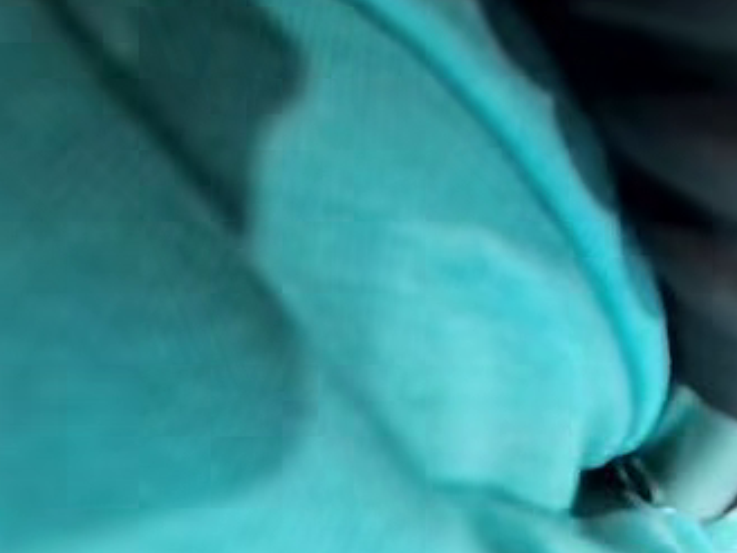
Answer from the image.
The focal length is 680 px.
point (151, 444) depth estimate = 0.077 m
distance between point (28, 177) and point (90, 525) = 0.039 m
point (34, 354) distance to camera = 0.078 m
point (90, 525) depth from viewpoint = 0.075 m
point (243, 471) distance to camera = 0.076 m
point (28, 177) distance to camera = 0.081 m
3D distance between point (32, 446) and point (305, 520) = 0.030 m
